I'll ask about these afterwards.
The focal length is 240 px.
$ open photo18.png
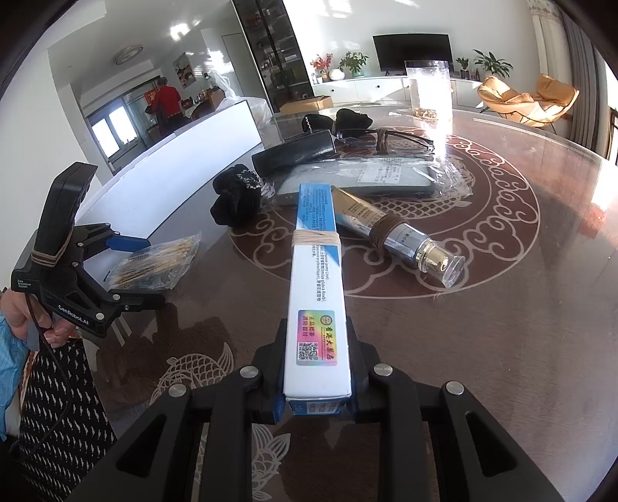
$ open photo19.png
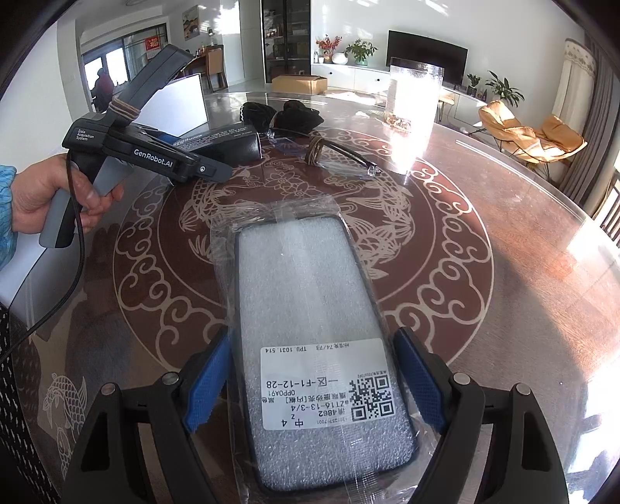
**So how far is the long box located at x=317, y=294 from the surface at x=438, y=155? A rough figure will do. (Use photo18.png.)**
Somewhere around 24 cm.

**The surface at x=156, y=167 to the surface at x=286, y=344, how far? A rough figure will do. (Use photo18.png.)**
I'd say 34 cm.

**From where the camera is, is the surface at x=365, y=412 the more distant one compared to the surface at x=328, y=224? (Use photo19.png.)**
Nope.

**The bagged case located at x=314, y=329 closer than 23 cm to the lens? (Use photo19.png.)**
Yep.

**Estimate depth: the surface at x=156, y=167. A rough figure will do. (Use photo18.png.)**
The camera is 27 cm from the surface at x=156, y=167.

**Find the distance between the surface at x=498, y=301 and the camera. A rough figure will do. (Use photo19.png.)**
Depth: 12 cm.

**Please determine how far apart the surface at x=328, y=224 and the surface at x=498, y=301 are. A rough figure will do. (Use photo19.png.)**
That's roughly 13 cm.

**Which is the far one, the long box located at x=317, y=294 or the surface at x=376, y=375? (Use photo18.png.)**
I think the long box located at x=317, y=294.

